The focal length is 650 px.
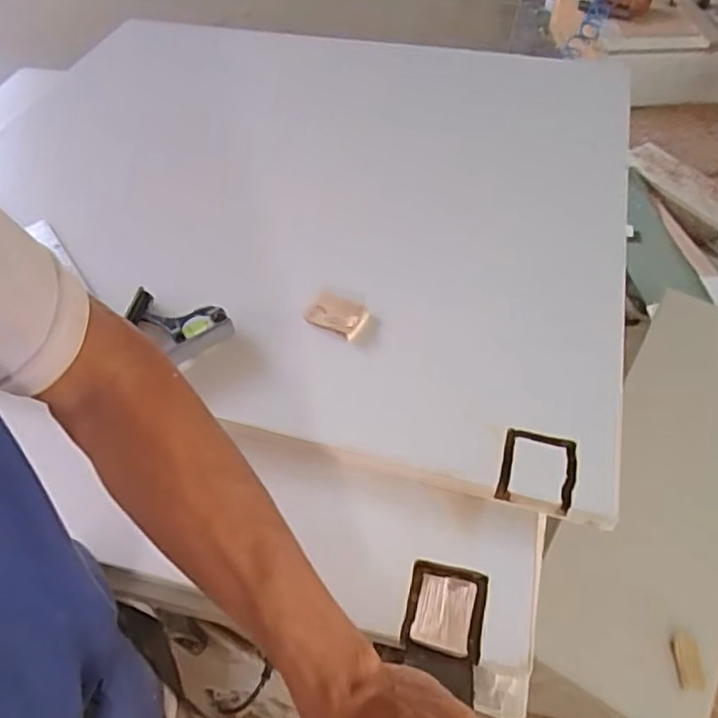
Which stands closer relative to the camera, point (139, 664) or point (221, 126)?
point (139, 664)

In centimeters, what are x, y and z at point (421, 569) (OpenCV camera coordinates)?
(4.3, 14.7, 46.8)

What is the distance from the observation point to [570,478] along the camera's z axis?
0.482 metres

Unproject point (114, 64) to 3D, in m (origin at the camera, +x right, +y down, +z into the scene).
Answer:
(-0.376, -0.454, 0.951)

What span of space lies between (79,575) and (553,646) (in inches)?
19.68

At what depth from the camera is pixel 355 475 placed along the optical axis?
50.6 cm

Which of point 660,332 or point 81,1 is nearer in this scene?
point 660,332

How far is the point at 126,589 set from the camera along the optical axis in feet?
1.554

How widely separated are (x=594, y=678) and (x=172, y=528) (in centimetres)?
49.7

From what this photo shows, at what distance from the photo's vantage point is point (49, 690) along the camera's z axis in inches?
14.07

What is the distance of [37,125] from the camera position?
3.278 ft

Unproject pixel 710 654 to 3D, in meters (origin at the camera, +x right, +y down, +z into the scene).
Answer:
(0.351, 0.293, 0.682)

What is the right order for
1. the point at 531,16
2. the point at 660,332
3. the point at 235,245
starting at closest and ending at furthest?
the point at 660,332
the point at 235,245
the point at 531,16

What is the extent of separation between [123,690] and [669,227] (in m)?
1.747

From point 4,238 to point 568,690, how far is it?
0.788 meters

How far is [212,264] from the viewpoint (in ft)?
3.576

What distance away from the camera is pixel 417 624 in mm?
442

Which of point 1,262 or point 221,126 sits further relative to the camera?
point 221,126

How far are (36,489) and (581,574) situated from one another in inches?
22.65

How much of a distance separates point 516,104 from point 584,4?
5.266 ft

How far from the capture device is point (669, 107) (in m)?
2.072

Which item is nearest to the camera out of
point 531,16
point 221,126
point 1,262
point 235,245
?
point 1,262

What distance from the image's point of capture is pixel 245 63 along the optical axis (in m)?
0.925
